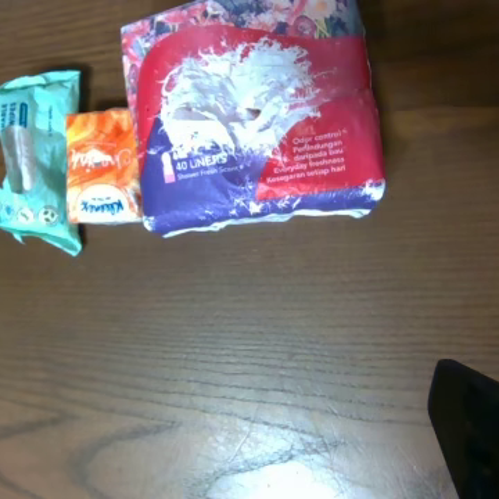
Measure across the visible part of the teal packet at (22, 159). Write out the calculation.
Physical span: about 11.0 cm
Edge pixels: (22, 77), (23, 236)
Span in pixels = sqrt((23 - 22)^2 + (236 - 77)^2) = 159 px
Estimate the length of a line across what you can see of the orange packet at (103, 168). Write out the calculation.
Physical span: about 7.2 cm
Edge pixels: (103, 112), (103, 223)
Span in pixels = 223 - 112 = 111 px
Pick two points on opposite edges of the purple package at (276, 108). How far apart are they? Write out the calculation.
Physical span: about 12.6 cm
Edge pixels: (135, 122), (373, 99)
Span in pixels = sqrt((373 - 135)^2 + (122 - 99)^2) = 239 px
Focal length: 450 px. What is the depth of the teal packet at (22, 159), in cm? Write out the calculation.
Distance from the camera = focal length * physical span / span in pixels = 450 * 11.0 / 159 = 31.1 cm
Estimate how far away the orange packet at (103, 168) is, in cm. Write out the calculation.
Distance from the camera = focal length * physical span / span in pixels = 450 * 7.2 / 111 = 29.2 cm
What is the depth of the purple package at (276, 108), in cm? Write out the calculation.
Distance from the camera = focal length * physical span / span in pixels = 450 * 12.6 / 239 = 23.7 cm
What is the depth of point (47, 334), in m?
0.341
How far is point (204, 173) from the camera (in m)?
0.236
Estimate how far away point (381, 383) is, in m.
0.266
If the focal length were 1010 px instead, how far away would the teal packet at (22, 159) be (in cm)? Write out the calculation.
Distance from the camera = focal length * physical span / span in pixels = 1010 * 11.0 / 159 = 69.9 cm
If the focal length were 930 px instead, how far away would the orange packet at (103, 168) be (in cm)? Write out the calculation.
Distance from the camera = focal length * physical span / span in pixels = 930 * 7.2 / 111 = 60.3 cm
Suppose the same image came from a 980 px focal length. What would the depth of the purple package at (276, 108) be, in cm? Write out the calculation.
Distance from the camera = focal length * physical span / span in pixels = 980 * 12.6 / 239 = 51.7 cm
